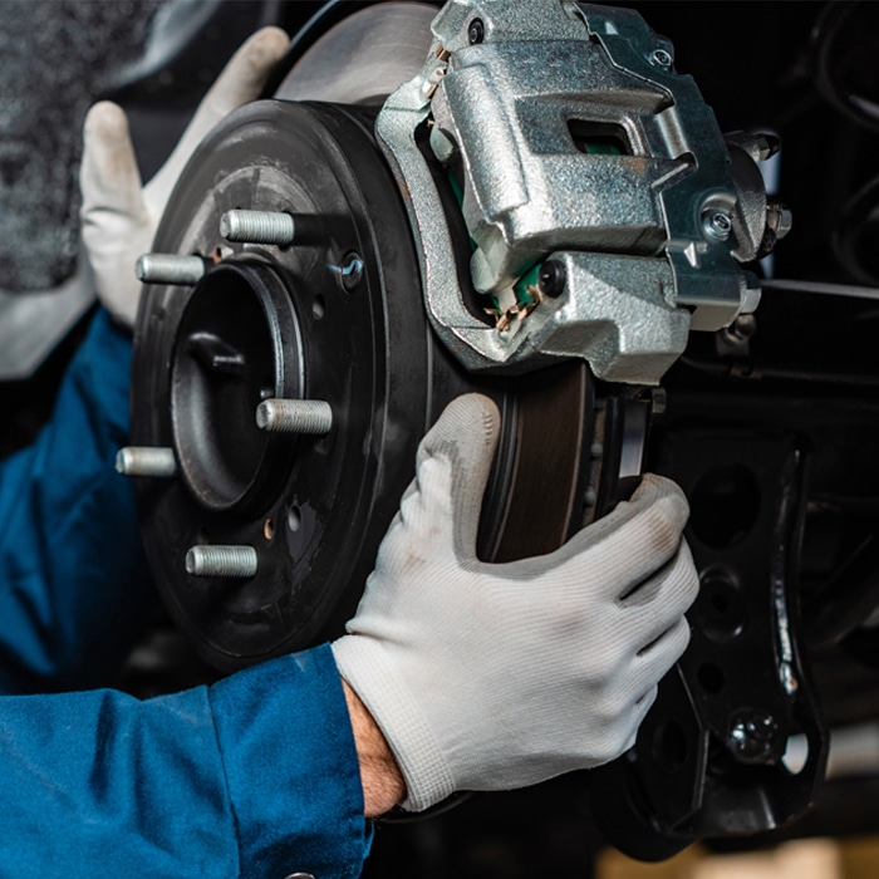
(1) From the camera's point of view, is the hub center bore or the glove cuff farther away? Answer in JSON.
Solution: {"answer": "hub center bore"}
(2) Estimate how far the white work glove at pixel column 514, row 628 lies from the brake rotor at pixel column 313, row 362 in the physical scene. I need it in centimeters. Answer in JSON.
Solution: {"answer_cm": 13.8}
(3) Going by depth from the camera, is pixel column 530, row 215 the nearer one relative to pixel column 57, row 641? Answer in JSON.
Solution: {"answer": true}
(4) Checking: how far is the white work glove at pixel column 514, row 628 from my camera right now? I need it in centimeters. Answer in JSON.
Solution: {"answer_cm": 68.0}
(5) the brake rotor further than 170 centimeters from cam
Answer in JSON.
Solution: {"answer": false}
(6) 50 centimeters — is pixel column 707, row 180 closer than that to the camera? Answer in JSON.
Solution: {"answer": false}
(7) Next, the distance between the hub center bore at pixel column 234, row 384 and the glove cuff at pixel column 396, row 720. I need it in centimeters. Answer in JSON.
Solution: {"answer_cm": 18.6}
